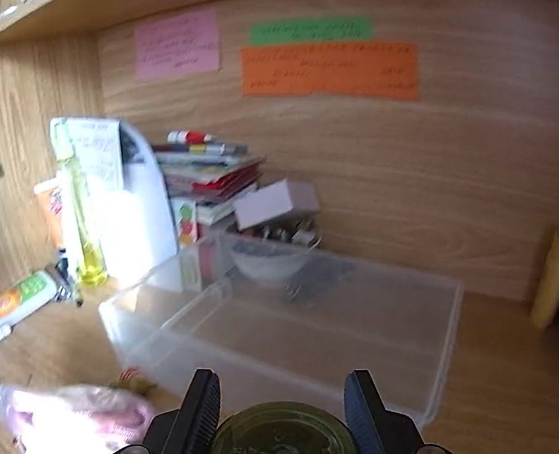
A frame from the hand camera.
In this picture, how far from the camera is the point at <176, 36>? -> 47.1cm
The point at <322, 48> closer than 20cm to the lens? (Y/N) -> N
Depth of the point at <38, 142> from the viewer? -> 47.0cm
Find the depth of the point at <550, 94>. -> 30.7cm
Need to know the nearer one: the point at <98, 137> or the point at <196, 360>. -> the point at <196, 360>
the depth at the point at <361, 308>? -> 36.2cm
